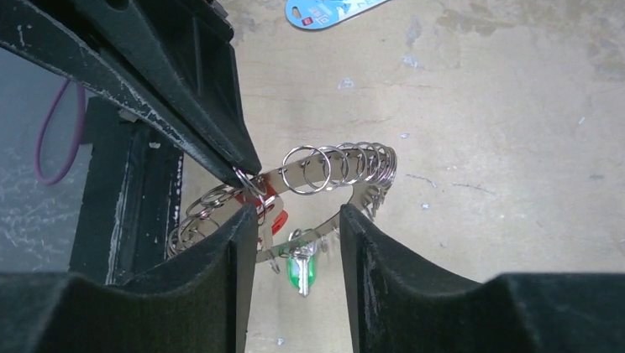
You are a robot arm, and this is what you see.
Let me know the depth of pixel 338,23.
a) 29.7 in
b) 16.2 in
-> b
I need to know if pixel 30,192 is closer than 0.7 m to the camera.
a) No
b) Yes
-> b
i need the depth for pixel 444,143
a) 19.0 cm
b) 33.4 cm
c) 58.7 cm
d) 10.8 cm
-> b
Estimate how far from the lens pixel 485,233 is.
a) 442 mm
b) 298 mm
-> b
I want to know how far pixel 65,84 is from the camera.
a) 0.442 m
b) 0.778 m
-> a
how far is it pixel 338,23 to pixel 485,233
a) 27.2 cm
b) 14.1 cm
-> a
